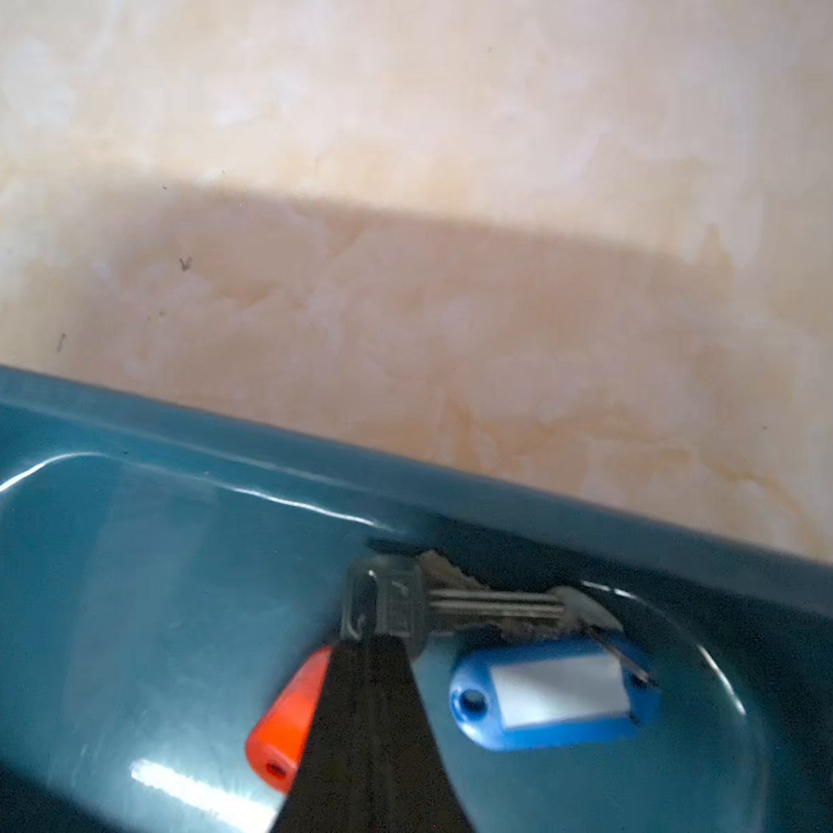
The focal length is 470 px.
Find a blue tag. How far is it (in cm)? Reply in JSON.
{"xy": [541, 695], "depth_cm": 10.6}
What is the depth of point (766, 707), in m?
0.104
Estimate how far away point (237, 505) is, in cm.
13.0
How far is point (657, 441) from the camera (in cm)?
12.1
